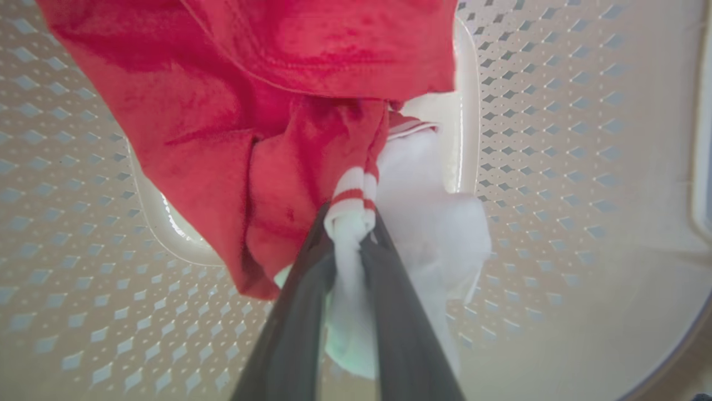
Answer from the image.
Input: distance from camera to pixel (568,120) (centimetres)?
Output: 15.1 centimetres, roughly.
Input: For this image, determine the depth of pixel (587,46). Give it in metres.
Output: 0.135 metres.
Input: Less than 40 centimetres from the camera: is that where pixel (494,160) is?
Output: Yes
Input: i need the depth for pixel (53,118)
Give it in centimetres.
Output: 12.9 centimetres from the camera.
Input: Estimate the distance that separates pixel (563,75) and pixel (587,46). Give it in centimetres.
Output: About 1.8 centimetres apart.
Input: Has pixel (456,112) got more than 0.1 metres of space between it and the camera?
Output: Yes
